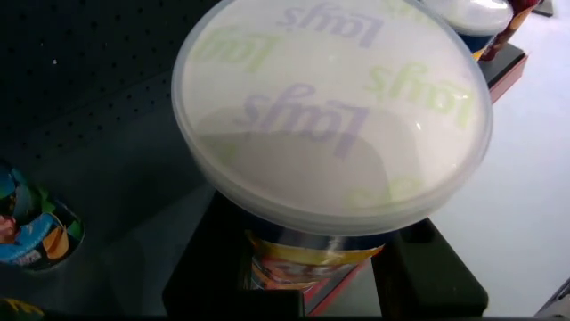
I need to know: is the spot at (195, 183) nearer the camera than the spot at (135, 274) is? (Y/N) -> N
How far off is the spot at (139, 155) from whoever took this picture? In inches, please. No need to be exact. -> 15
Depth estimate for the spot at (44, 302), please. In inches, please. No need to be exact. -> 11
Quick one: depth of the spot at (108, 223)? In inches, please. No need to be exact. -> 12
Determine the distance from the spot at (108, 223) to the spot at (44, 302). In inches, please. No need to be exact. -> 3
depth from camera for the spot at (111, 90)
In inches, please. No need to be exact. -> 14
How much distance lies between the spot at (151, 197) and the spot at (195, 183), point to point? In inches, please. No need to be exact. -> 2
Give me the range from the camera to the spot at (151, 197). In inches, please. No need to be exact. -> 13
